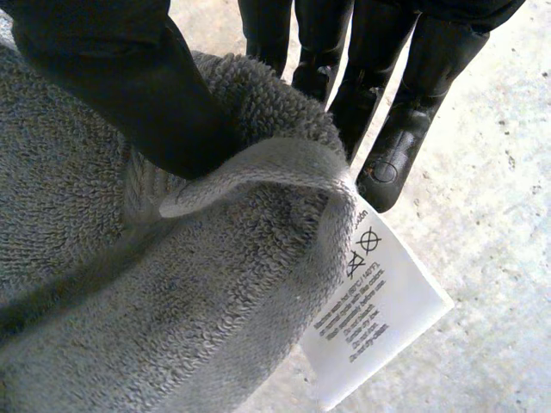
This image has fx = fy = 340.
What's the z-distance of the spot at (281, 393) from the camera?
69.1 cm
